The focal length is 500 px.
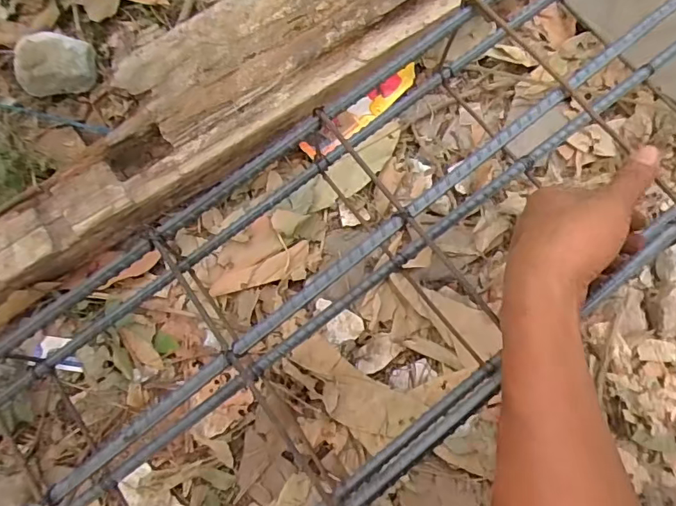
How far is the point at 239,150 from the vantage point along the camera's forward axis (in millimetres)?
511

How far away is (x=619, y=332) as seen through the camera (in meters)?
0.500

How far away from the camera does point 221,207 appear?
54.7cm

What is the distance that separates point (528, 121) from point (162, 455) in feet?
1.445

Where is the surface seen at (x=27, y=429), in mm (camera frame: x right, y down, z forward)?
(-305, 174, 492)

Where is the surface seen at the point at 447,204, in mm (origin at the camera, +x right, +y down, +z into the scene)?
(117, -52, 536)

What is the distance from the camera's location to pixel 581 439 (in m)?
0.238

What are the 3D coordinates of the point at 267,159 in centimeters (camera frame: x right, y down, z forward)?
(-5.2, -7.0, 37.1)

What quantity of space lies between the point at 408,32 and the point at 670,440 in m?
0.480

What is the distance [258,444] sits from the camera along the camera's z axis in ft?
1.600

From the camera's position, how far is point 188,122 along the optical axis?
50.2 cm

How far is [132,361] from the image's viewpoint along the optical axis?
1.668ft

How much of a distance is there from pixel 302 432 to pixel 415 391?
11.7 cm

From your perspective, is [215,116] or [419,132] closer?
[215,116]

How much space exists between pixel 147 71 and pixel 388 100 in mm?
261

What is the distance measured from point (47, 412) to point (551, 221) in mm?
488

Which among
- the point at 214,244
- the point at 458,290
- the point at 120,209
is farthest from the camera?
the point at 458,290

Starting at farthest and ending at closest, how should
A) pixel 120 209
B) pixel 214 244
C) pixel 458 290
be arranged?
pixel 458 290, pixel 120 209, pixel 214 244

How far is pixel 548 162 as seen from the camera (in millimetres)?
563

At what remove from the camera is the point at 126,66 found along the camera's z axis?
0.518m

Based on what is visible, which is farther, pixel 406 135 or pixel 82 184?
pixel 406 135

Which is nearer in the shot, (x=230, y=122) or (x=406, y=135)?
(x=230, y=122)

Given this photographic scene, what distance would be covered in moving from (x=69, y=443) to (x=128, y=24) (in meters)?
0.473
